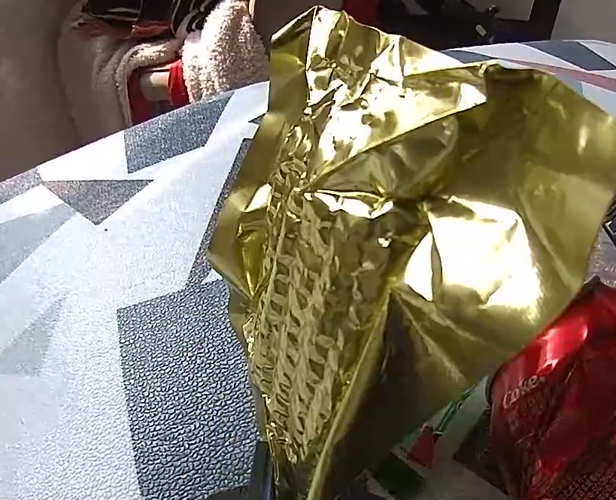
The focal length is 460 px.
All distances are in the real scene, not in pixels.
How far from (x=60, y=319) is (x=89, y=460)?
9.1cm

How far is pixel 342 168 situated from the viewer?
0.273 feet

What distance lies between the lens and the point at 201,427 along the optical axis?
154mm

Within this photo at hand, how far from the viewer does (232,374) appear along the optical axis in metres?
0.170

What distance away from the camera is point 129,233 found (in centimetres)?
26.2

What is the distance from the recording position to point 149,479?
5.48 inches

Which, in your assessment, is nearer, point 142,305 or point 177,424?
point 177,424

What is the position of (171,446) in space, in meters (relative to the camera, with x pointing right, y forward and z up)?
(-0.049, 0.149, -0.069)

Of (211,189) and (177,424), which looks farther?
(211,189)

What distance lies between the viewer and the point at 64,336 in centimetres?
20.2

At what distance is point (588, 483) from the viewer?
8.6 cm

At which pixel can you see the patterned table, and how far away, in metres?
[11, 362], 0.194 metres

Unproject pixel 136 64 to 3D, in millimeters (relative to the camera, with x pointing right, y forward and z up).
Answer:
(-317, 793, 366)

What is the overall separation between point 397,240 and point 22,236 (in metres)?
0.308

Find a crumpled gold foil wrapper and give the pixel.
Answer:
(395, 234)

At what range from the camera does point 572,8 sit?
971mm

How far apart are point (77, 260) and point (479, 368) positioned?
0.814 feet

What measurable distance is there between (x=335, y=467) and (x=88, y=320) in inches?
6.83

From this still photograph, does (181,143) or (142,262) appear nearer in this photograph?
(142,262)
